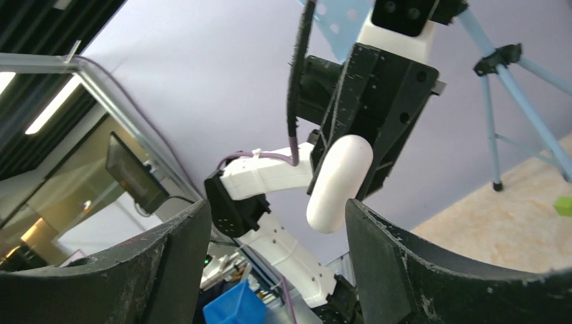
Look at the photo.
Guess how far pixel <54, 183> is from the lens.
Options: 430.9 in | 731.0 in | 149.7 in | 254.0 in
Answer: 149.7 in
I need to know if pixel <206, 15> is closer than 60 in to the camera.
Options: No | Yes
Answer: Yes
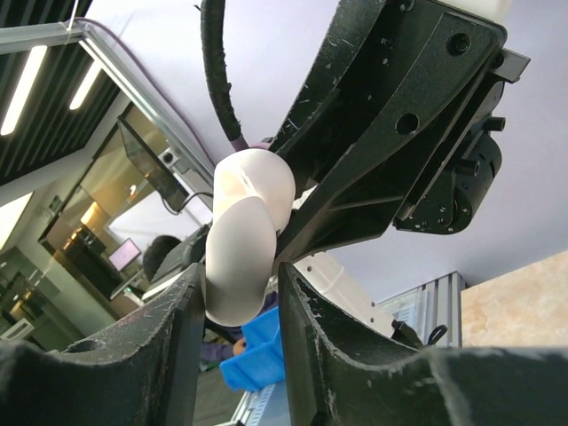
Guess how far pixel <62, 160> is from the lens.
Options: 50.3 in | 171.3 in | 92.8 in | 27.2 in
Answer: 171.3 in
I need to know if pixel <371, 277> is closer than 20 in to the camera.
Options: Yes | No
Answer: No
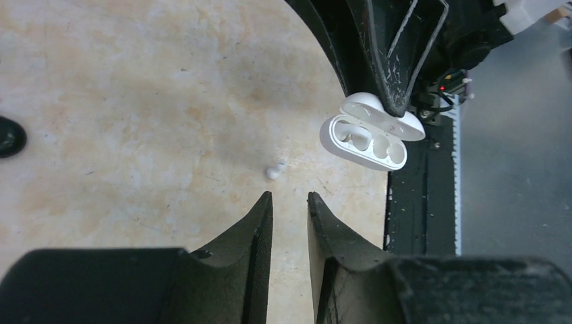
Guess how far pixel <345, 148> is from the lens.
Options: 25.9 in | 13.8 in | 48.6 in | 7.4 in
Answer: 7.4 in
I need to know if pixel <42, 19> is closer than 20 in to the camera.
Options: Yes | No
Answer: Yes
